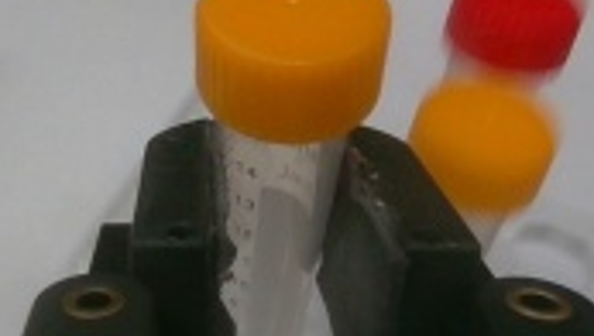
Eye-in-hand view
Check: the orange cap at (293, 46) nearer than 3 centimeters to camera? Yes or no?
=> no
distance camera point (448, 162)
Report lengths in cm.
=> approximately 11.2 centimeters
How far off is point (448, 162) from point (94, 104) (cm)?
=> approximately 19.7 centimeters
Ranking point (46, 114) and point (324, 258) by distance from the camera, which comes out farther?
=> point (46, 114)
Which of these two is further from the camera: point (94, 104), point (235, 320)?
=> point (94, 104)
